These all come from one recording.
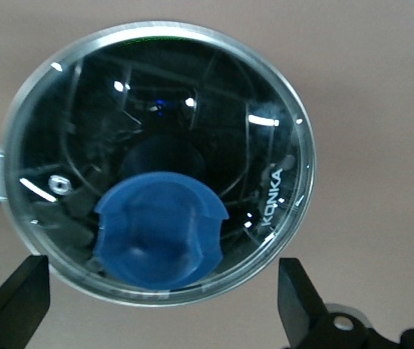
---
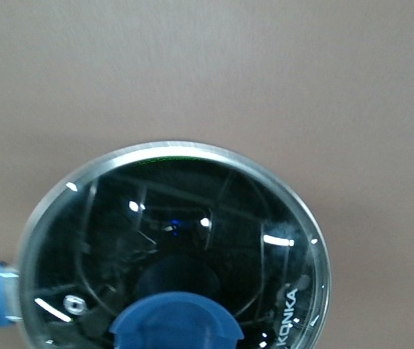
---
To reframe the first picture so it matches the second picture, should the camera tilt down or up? up
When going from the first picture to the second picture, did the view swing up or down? up
